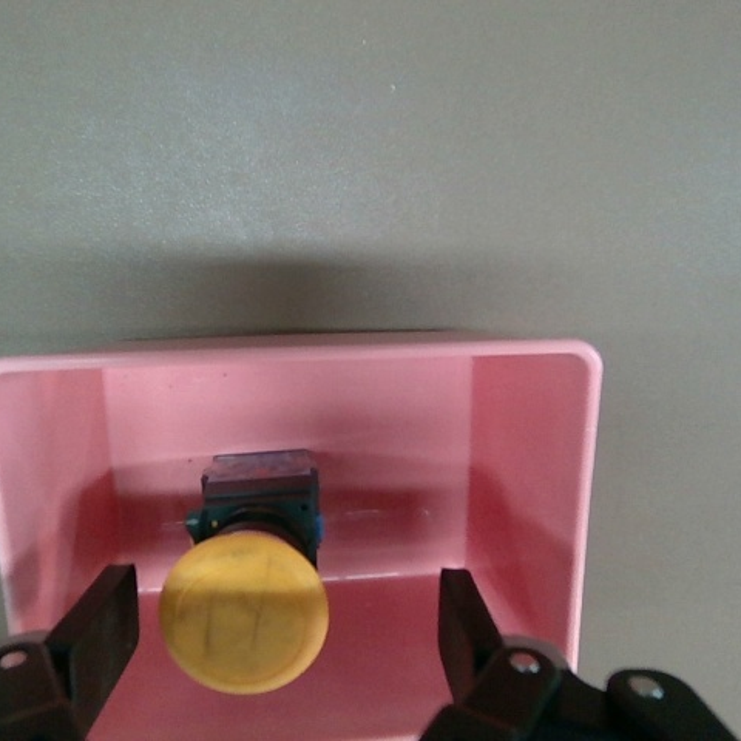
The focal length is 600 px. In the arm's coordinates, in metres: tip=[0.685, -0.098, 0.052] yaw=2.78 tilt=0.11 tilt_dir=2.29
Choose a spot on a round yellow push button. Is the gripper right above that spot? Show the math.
Round yellow push button: at (246, 613)
Spot straight below the gripper: (293, 590)
Offset right in the picture ≈ -0.012 m
Offset up in the picture ≈ 0.012 m (measured in the arm's xy plane; from this camera angle, the point appears below the landing spot)
Picture right, in the arm's axes = (cos(yaw), sin(yaw)) = (cos(2.78), sin(2.78)) = (-0.935, 0.354)
Picture up, in the arm's axes = (-sin(yaw), cos(yaw)) = (-0.354, -0.935)
Move = offset right · picture right + offset up · picture up = -0.012 · (-0.935, 0.354) + 0.012 · (-0.354, -0.935) = (0.007, -0.015) m
Goal = tip + move = (0.685, -0.098) + (0.007, -0.015) = (0.692, -0.113) m
Length of the move = √(0.007² + (-0.015)²) = 0.017 m
Lined up (within 0.02 m)? 0.017 < 0.02, so yes
